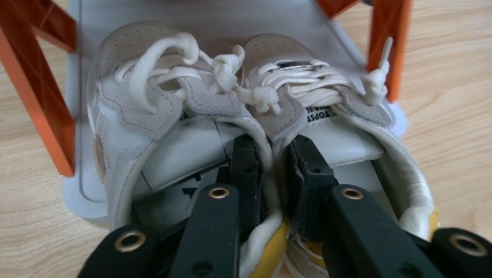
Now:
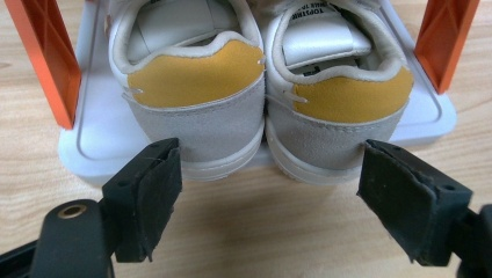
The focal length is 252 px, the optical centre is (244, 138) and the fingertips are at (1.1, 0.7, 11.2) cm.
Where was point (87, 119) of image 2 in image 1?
[86, 165]
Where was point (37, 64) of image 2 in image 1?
[39, 122]
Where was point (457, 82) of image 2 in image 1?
[404, 90]
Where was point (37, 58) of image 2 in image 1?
[39, 117]
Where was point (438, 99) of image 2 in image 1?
[390, 107]
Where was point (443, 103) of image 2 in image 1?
[395, 110]
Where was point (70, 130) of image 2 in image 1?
[71, 177]
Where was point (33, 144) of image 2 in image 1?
[35, 194]
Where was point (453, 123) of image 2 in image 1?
[405, 125]
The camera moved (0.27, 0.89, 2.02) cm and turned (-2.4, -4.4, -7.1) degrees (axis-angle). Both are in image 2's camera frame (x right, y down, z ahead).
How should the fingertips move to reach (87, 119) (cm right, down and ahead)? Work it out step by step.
Match in image 1: (86, 165)
Lens distortion: small
Corrected for the turn = (86, 165) rotated by (2.4, 4.4, 7.1) degrees = (111, 136)
Shift in x = 111 − 87 = 24 px
Pixels from centre = 111 − 244 = -133 px
Depth = (focal length × move right − pixels from centre × move ahead) ÷ shift = (252 × 0.27 − (-133) × 2.02) ÷ 24 = (68.04 − (-268.66)) ÷ 24 = 336.7 ÷ 24 = 14.0 cm
Right of the camera = (x − centre x) × depth ÷ focal length = (87 − 244) × 14.0 ÷ 252 = -8.7 cm
Down from the camera = (y − centre y) × depth ÷ focal length = (119 − 138) × 14.0 ÷ 252 = -1.1 cm
From the fingertips = (right, down, depth) − fingertips = (-8.7, -1.1, 14.0) − (1.1, 0.7, 11.2) = (-9.8, -1.8, 2.8) cm
Between the fingers? no
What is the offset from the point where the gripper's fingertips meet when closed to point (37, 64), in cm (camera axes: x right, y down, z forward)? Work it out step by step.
Match in image 1: (39, 122)
Lens distortion: small
Corrected for the turn = (39, 122) rotated by (2.4, 4.4, 7.1) degrees = (72, 90)
Shift in x = 72 − 37 = 35 px
Pixels from centre = 72 − 244 = -172 px
Depth = (focal length × move right − pixels from centre × move ahead) ÷ shift = (252 × 0.27 − (-172) × 2.02) ÷ 35 = (68.04 − (-347.44)) ÷ 35 = 415.48 ÷ 35 = 11.9 cm
Right of the camera ≈ -9.9 cm
Down from the camera ≈ -3.6 cm
From the fingertips = (right, down, depth) − fingertips = (-9.9, -3.6, 11.9) − (1.1, 0.7, 11.2) = (-11.0, -4.3, 0.7) cm
Between the fingers? no
